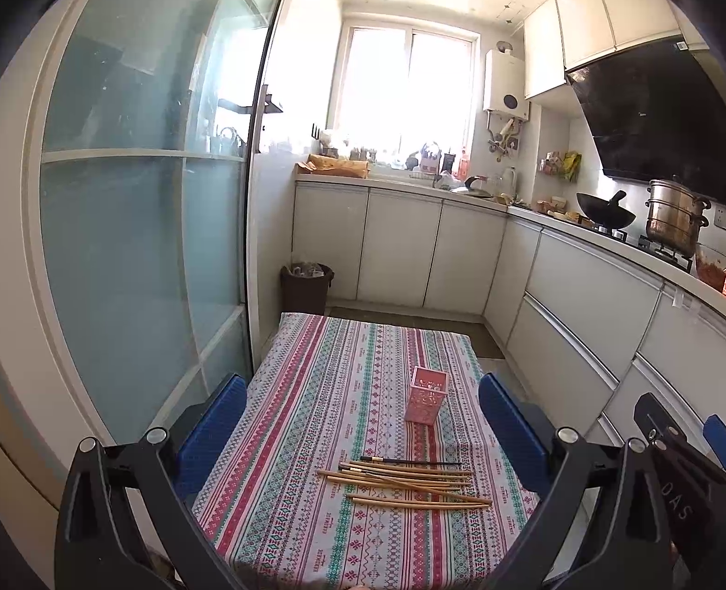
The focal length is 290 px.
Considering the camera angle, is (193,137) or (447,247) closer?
(193,137)

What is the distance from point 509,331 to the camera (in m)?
1.35

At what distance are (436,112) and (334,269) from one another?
145.2 centimetres

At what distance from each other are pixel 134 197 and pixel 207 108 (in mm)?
221

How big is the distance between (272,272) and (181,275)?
901mm

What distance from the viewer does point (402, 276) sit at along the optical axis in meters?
1.63

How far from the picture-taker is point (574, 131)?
133.8cm

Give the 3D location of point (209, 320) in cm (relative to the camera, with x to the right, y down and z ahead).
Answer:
(-30.6, 5.1, 51.1)

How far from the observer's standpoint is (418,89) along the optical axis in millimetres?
1763

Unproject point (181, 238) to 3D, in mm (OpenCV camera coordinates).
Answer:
(-282, -88, 375)

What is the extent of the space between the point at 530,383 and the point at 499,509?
86.3 centimetres

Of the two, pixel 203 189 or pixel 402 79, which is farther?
pixel 402 79

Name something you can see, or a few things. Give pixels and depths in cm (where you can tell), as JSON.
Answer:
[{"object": "frosted glass door", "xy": [132, 248]}, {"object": "dark bin", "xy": [306, 287], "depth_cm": 139.3}, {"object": "pink perforated holder", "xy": [425, 394], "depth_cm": 54.0}, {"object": "striped patterned cloth", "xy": [317, 410], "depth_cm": 57.6}]

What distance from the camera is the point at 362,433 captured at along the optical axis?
0.53 meters

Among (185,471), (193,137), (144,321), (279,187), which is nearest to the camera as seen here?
(185,471)

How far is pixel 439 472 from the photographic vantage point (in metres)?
0.45

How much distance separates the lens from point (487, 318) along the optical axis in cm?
165.6

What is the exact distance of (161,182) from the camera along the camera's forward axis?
293mm
